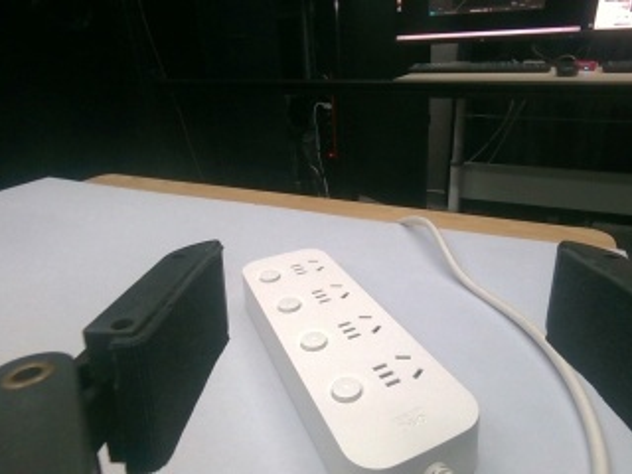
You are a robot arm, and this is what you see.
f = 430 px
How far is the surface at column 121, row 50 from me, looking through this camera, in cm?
142.1cm

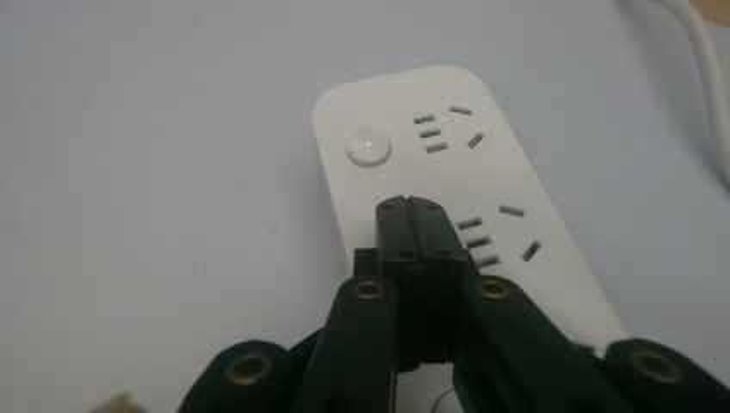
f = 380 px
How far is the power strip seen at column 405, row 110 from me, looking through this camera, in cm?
14.5cm

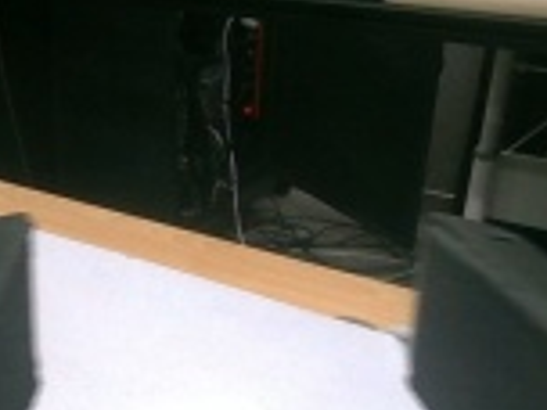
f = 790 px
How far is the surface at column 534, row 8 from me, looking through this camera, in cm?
129.0cm

